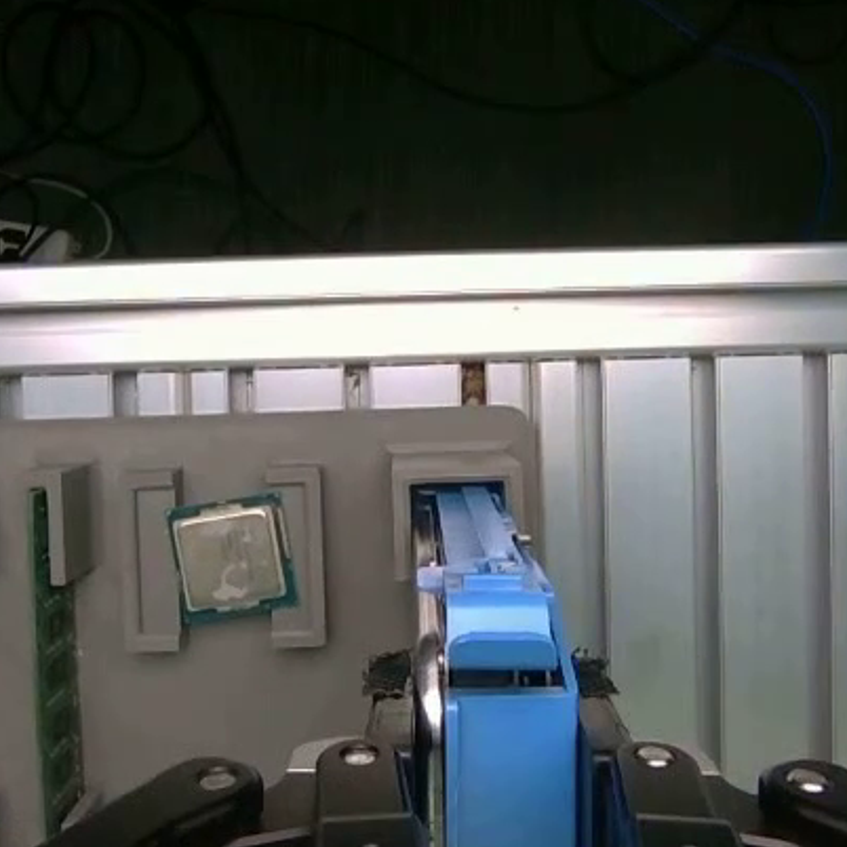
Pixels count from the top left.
Query: Should someone behind the camera, looking the same way, grab the grey holder tray at pixel x=5, y=451 with their left or right hand if they want to reach across their body?
Result: right
Query: Quick one: tapping the processor chip at pixel x=230, y=555 to move it farther from the disk. left or right side, as seen in the image?
Result: right
Query: Suppose the processor chip at pixel x=230, y=555 and the disk swapped spots. In the image, which side of the processor chip at pixel x=230, y=555 would the disk then be on: right or left?
Result: left
Query: Which side of the grey holder tray at pixel x=5, y=451 do I nudge, left or right, so it ends up farther from the middle of the image?
Result: right
